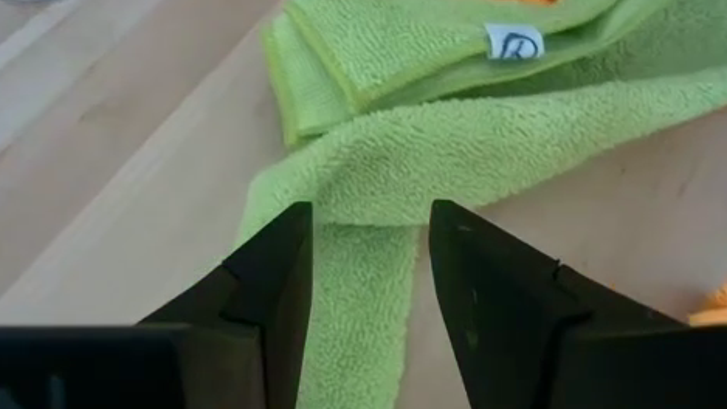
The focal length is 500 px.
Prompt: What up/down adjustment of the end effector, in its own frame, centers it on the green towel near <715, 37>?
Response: 27 mm up

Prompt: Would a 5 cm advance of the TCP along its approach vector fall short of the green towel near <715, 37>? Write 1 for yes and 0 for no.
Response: 1

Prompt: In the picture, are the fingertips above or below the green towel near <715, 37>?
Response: below

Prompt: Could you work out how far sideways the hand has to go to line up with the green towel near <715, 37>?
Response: 144 mm right

